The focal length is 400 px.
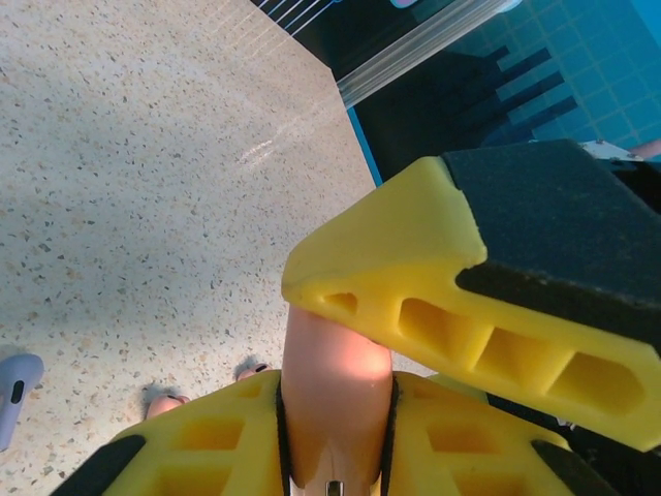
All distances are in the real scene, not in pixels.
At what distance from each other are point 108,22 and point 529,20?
58.7cm

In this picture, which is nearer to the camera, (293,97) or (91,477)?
(91,477)

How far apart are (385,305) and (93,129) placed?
0.775 ft

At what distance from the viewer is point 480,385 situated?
0.07 meters

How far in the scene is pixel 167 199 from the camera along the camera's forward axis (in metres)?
0.26

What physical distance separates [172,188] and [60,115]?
2.88 inches

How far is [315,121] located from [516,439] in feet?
1.68

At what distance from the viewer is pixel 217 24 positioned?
0.41 m

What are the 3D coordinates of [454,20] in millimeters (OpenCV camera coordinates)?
(198, -361, 633)

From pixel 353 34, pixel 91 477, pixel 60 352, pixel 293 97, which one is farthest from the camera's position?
pixel 353 34

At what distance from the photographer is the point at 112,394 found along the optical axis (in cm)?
18.2

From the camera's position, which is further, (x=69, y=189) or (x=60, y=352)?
(x=69, y=189)

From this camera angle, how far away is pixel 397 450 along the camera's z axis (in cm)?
6.3

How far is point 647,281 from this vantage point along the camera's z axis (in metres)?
0.05

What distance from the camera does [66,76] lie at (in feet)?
0.76

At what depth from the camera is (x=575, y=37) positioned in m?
0.57

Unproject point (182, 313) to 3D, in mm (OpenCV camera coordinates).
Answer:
(-86, 38, 233)

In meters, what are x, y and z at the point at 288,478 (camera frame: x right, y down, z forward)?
(-0.008, 0.043, 0.074)

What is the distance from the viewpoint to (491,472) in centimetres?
5.5

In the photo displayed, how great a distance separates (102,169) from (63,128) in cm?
2.8

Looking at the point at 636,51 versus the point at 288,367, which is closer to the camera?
the point at 288,367

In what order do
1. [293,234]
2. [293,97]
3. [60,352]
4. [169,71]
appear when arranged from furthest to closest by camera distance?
1. [293,97]
2. [293,234]
3. [169,71]
4. [60,352]

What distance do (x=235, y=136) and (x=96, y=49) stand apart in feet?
0.40
